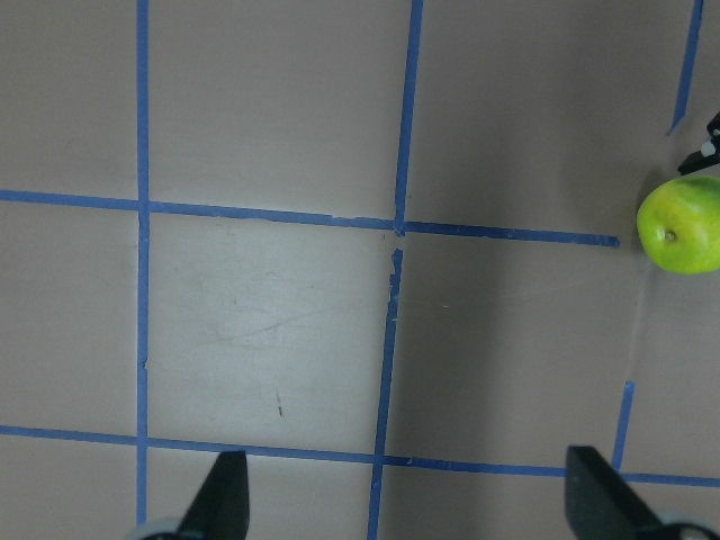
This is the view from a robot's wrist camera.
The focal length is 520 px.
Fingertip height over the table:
33.9 cm
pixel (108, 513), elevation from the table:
0.0 cm
